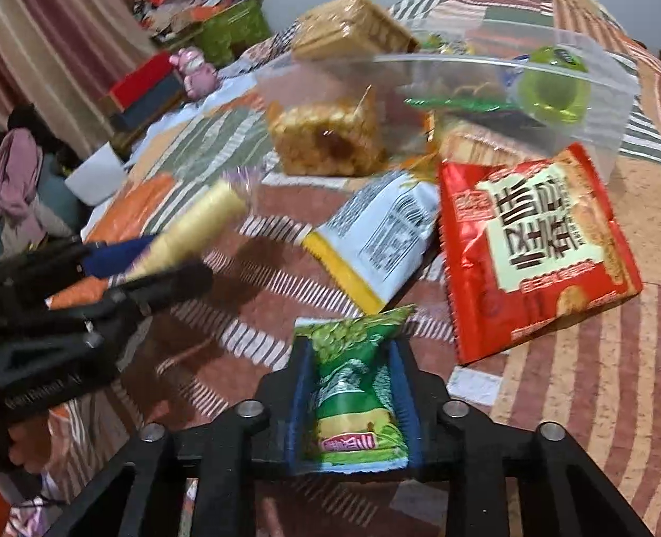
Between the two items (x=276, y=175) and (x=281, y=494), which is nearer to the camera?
(x=281, y=494)

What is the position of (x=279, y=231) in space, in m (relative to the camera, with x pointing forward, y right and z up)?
(0.201, -0.032, 0.023)

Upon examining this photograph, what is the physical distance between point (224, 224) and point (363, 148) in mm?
100

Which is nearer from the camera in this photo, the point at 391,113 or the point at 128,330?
the point at 128,330

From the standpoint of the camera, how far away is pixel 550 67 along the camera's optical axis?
0.117 m

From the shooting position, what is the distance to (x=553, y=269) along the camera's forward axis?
11.1 centimetres

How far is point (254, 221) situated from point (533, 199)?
0.558 feet

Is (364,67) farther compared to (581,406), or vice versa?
(364,67)

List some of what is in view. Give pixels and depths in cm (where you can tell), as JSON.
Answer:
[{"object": "clear plastic box", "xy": [603, 93]}, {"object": "white packet", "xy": [382, 235], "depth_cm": 15.6}, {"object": "red snack bag", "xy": [540, 246], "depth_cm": 11.4}, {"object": "green pea packet", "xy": [355, 393], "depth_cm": 9.4}]

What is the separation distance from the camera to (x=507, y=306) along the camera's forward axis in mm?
114

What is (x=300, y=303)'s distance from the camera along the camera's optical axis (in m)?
0.164

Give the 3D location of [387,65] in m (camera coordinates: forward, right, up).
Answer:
(0.164, 0.032, 0.121)

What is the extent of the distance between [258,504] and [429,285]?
12.0 cm

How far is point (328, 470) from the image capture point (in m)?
0.074

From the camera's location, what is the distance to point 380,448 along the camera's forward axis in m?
0.076

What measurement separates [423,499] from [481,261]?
0.304 feet

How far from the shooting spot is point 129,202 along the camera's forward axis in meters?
0.309

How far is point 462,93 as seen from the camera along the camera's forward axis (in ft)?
0.521
